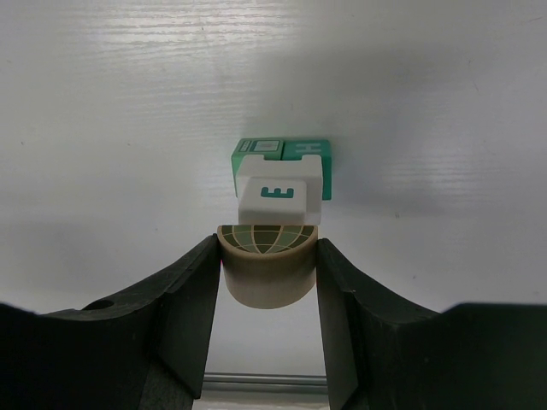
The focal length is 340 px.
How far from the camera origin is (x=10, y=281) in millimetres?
307

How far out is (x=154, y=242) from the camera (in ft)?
0.90

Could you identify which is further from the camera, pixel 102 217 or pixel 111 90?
pixel 102 217

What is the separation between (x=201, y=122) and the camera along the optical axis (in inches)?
8.67

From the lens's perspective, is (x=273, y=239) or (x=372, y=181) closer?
(x=273, y=239)

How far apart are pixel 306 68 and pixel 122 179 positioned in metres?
0.15

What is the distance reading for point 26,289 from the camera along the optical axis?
0.31 meters

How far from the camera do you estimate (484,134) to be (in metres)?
0.21

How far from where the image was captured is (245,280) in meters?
0.13

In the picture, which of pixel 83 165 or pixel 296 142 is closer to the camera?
pixel 296 142

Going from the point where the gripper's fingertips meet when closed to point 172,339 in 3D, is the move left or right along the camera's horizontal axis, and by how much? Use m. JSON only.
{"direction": "left", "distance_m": 0.021}

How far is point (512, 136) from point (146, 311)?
0.23 meters

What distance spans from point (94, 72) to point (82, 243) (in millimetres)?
144

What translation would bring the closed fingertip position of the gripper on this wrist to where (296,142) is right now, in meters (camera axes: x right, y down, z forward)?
(0.016, -0.058, 0.071)

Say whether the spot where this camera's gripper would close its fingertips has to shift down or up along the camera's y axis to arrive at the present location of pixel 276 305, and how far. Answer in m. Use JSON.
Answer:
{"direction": "down", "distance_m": 0.023}

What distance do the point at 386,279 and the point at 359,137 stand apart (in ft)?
0.41

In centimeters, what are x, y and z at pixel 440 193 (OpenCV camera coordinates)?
(11.2, -0.6, 23.4)

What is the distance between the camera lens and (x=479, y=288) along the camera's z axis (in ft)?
0.90

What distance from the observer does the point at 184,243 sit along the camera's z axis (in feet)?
0.89

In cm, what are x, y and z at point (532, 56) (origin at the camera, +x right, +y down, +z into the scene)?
(14.2, -8.2, 18.7)

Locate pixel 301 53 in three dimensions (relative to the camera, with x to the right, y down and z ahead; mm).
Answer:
(12, -87, 195)

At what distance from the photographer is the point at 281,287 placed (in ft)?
0.44

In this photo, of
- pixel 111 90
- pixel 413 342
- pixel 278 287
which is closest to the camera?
pixel 413 342

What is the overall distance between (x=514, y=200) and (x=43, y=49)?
0.32 metres

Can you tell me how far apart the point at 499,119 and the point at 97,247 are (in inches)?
12.26

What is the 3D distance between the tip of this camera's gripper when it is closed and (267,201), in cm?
2.0

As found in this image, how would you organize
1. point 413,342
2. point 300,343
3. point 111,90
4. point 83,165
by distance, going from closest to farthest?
1. point 413,342
2. point 111,90
3. point 83,165
4. point 300,343
